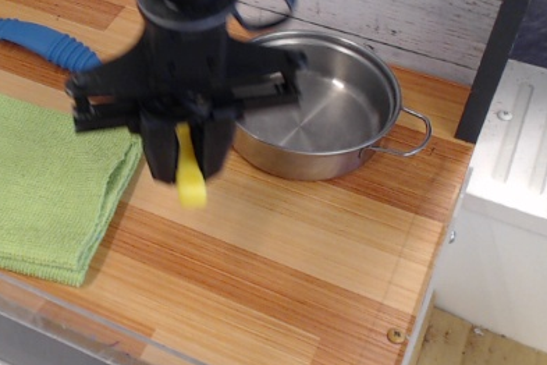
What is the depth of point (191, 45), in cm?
33.7
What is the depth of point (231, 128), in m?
0.376
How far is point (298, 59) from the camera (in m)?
0.366
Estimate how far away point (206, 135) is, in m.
0.383
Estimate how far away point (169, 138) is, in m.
0.374
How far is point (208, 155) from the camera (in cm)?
38.9
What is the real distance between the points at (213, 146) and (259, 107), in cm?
2.7
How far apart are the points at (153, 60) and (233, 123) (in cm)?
4.7
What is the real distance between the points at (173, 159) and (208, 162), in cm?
1.8
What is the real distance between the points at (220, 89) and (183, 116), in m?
0.022
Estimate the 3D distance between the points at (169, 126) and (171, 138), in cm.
0.9
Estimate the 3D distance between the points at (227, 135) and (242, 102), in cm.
1.6
